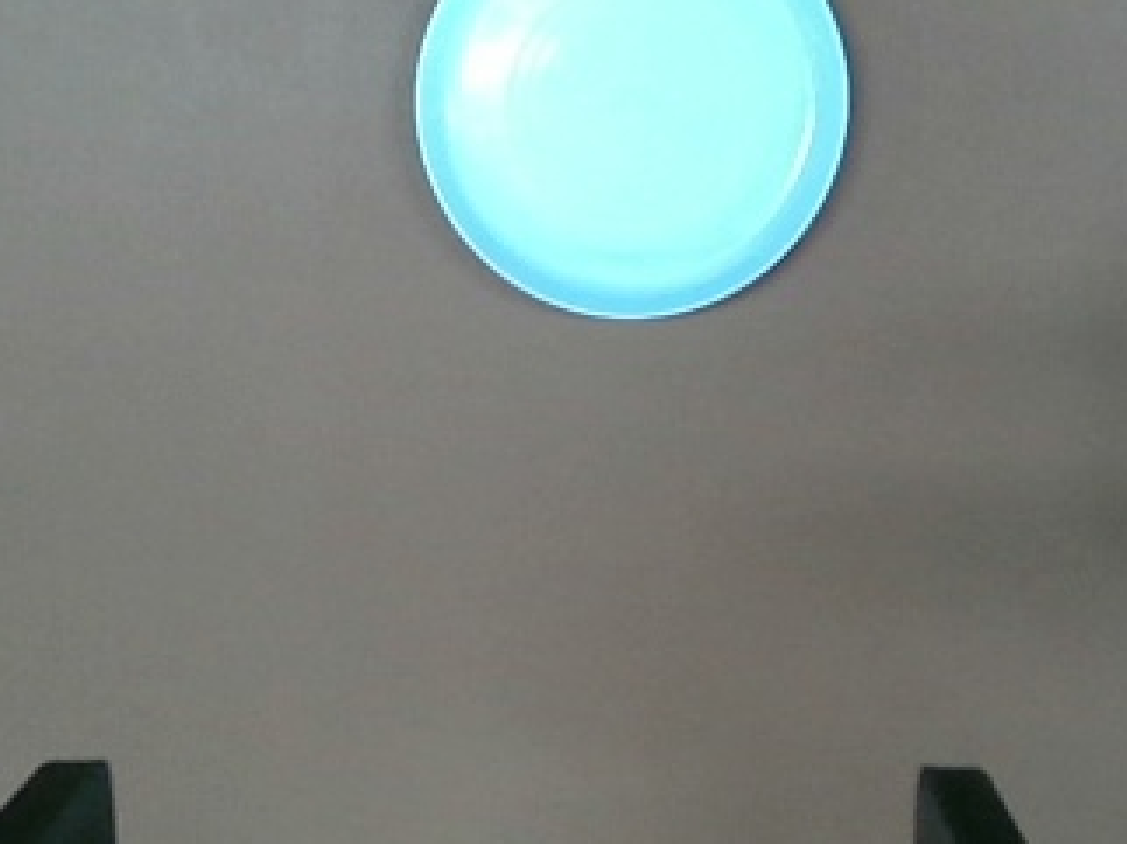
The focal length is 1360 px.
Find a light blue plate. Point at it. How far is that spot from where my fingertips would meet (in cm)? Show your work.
Where the fingertips would meet: at (514, 843), depth: about 16.4 cm
Light blue plate: at (631, 68), depth: about 58.9 cm
Forward = object depth - fingertip depth = 58.9 - 16.4 = 42.5 cm
Right of the fingertips: about 2.4 cm
Down from the fingertips: about -17.6 cm
Straight-line distance = sqrt(forward^2 + right^2 + down^2) = sqrt(42.5^2 + 2.4^2 + (-17.6)^2) = 46.1 cm
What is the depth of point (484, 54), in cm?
58.9
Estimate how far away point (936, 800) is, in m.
0.146
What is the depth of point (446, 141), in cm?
59.2
